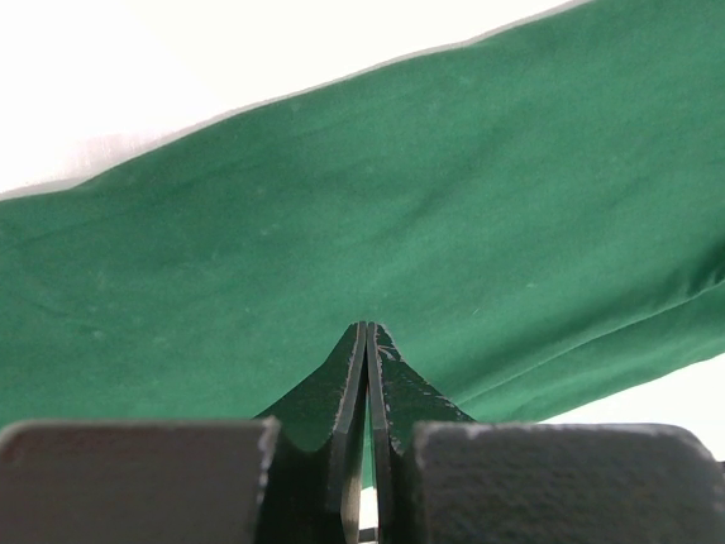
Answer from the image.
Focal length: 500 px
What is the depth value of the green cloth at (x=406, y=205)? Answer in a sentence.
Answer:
In this image, the depth of the green cloth at (x=406, y=205) is roughly 7.5 inches.
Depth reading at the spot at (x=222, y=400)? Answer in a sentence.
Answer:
The distance between the lens and the spot at (x=222, y=400) is 8.3 inches.
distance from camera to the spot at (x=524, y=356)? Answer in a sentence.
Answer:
Measured from the camera, the spot at (x=524, y=356) is 9.2 inches away.
